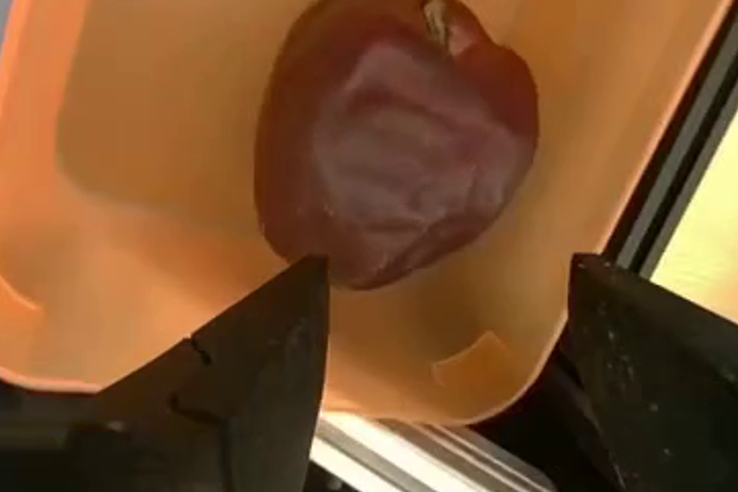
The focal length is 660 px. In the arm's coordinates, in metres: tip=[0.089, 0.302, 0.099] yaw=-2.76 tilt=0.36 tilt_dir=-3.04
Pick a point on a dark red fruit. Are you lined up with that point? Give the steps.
Dark red fruit: at (400, 111)
Going straight down, the gripper lands at: (364, 172)
Gap right in the picture ≈ 0.009 m
Gap up in the picture ≈ 0.012 m
Picture right, in the arm's axes = (cos(yaw), sin(yaw)) = (cos(-2.76), sin(-2.76)) = (-0.928, -0.372)
Picture up, in the arm's axes = (-sin(yaw), cos(yaw)) = (0.372, -0.928)
Move = gap right × picture right + gap up × picture up = 0.009 × (-0.928, -0.372) + 0.012 × (0.372, -0.928) = (-0.004, -0.014) m
Target = tip + move = (0.089, 0.302) + (-0.004, -0.014) = (0.085, 0.288) m
Length of the move = √((-0.004)² + (-0.014)²) = 0.015 m
Lined up (within 0.02 m)? 0.015 < 0.02, so yes
